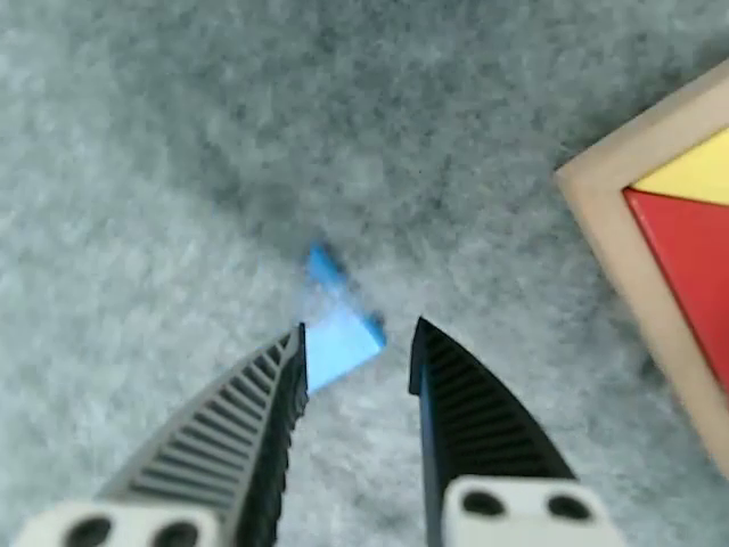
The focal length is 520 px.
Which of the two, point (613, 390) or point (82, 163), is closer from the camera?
point (82, 163)

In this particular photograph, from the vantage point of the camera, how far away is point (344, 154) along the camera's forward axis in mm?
120

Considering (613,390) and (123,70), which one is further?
(613,390)

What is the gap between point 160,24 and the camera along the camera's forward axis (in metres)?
0.108

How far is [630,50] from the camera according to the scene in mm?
113

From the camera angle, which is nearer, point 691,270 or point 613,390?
point 691,270

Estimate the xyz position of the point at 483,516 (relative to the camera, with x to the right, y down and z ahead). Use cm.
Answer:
(1.8, 3.4, 7.2)

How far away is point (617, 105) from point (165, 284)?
11.6 centimetres

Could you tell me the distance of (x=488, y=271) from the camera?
0.436 feet

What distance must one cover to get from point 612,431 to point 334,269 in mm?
100

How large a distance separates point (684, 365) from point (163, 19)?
0.152 metres

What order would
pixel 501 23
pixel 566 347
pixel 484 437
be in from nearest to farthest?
1. pixel 484 437
2. pixel 501 23
3. pixel 566 347

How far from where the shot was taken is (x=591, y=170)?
113 mm

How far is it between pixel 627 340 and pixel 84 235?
5.67 inches

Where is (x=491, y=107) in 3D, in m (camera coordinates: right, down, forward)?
(0.031, -0.036, 0.116)

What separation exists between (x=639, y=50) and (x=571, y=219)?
0.039 meters

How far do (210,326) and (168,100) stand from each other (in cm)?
5.7

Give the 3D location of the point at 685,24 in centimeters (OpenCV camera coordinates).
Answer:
(7.1, -5.2, 11.1)

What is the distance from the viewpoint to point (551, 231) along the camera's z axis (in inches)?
5.08

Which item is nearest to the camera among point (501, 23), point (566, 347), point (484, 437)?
point (484, 437)

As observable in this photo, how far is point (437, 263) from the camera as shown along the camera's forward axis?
0.132m

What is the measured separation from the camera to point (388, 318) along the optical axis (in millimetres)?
138

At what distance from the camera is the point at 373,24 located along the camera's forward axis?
10.9 cm
